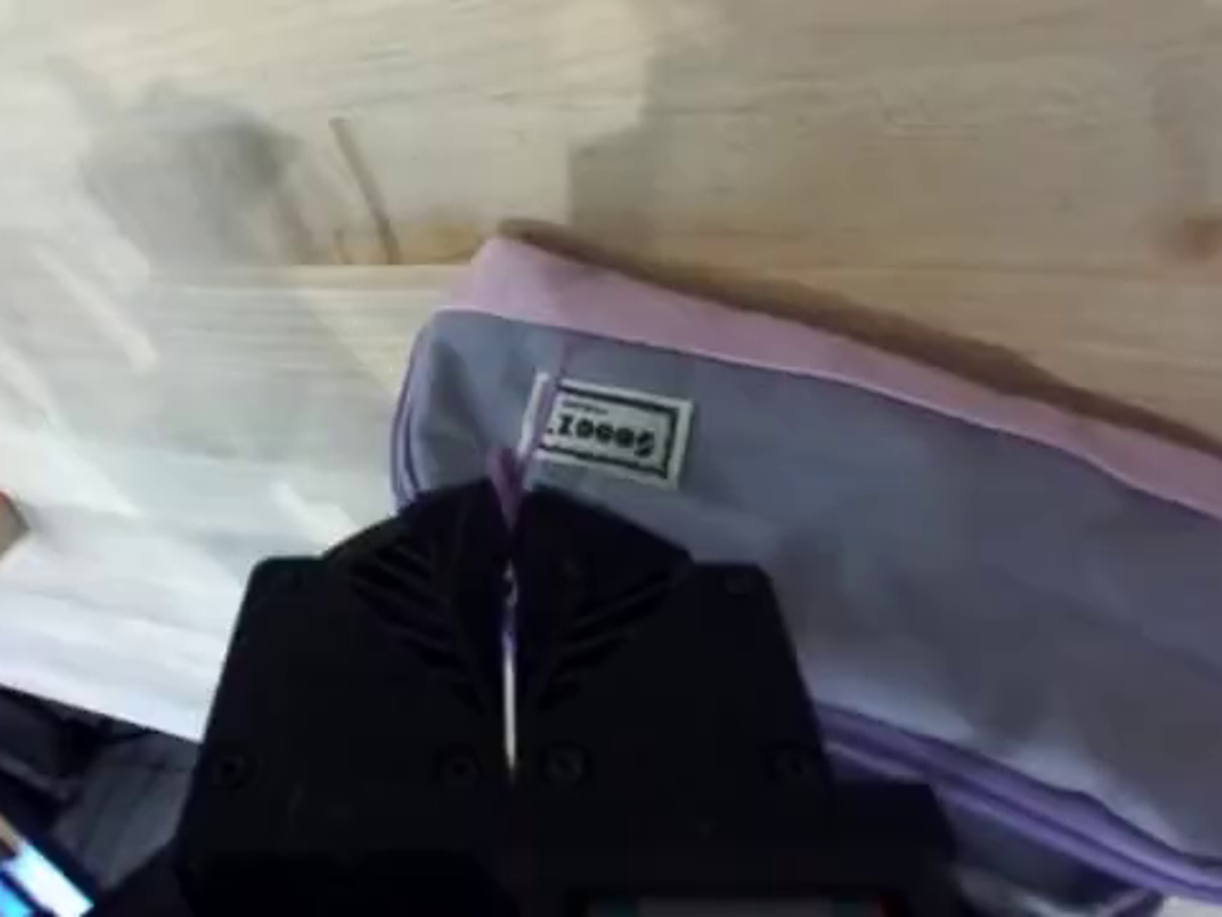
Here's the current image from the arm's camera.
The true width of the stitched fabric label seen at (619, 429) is 2.0 centimetres.
